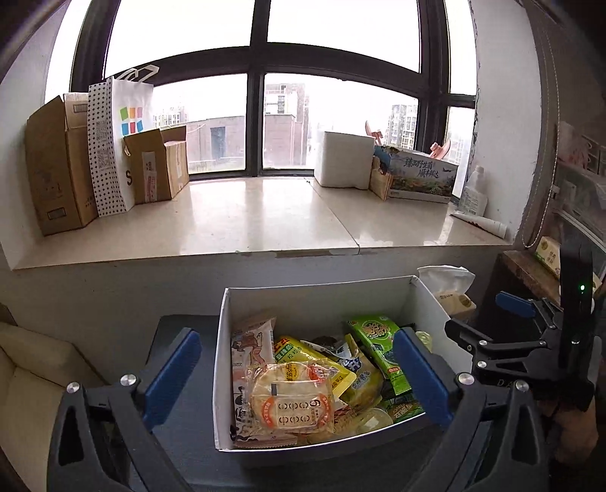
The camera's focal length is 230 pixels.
What distance separates the white box @ column 322, row 299 from the camera, in inches? Reply in plain English. The image puts the white box @ column 322, row 299 at a depth of 12.9 inches.
Where along the depth axis is the tissue pack @ column 451, row 295, counting from the camera, in inches? Reply in plain English. The camera sees the tissue pack @ column 451, row 295 at a depth of 14.0 inches.
Is the green seaweed packet @ column 379, row 348 farther from the camera than pixel column 328, row 425, or is it the other way around? Reply in plain English. Comparing how far the green seaweed packet @ column 379, row 348 and pixel column 328, row 425 are from the camera, the farther is the green seaweed packet @ column 379, row 348.
Checking: how far is pixel column 407, row 176 from my camera right now, in inches? Reply in plain English. The camera is separated from pixel column 407, row 176 by 25.4 inches.
